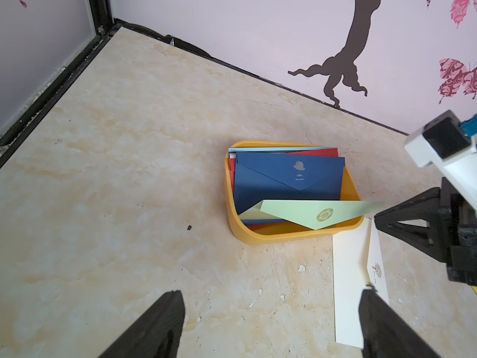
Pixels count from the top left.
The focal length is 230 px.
Question: Pretend the robot grabs the orange-yellow storage box at <255, 239> and brings it to the cream envelope at <349, 280>. Does the gripper carry it left or right in the frame?
(A) right
(B) left
Answer: (A)

Question: With fingertips that can travel 39 centimeters in a straight line, would the gripper fail to reach the pale green envelope at <319, 212>?
(A) No
(B) Yes
Answer: (A)

Question: In the photo, compared with the navy envelope at <287, 181>, is the cream envelope at <349, 280> down or up?
(A) down
(B) up
Answer: (A)

Question: can you tell me if the navy envelope at <287, 181> is down or up from the orange-yellow storage box at <255, 239> in the picture?
(A) down
(B) up
Answer: (B)

Question: Pick right or left: where are the gripper jaws relative to the navy envelope at <287, 181> in the photo?
(A) right
(B) left
Answer: (B)

Question: Is a 30 centimeters forward movement of the gripper going to undershoot the orange-yellow storage box at <255, 239> with the fingertips?
(A) Yes
(B) No
Answer: (B)

